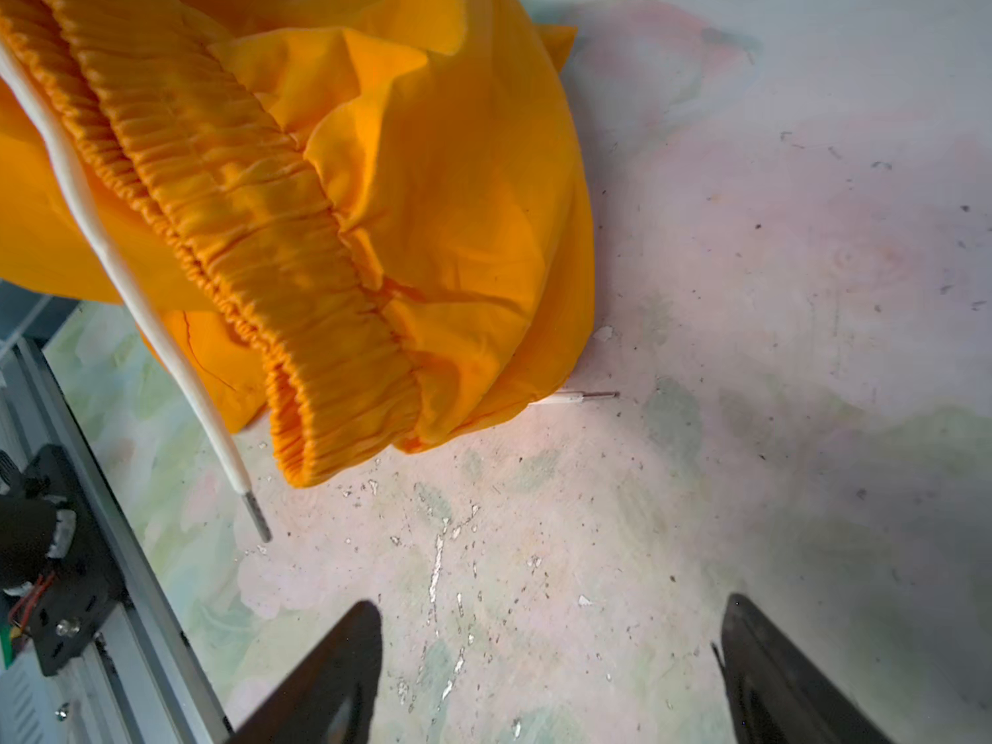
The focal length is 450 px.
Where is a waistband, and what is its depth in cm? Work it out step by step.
Position in the image: (255, 226)
Opposite edges: (141, 215), (277, 124)
Apparent size = √((277 − 141)² + (215 − 124)²) = 164 px
Real size ≈ 4.4 cm
Depth = focal length × real size ÷ apparent size = 450 × 4.4 ÷ 164 = 12.1 cm
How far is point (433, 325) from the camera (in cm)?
14.8
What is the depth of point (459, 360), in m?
0.155
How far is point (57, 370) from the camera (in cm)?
47.0
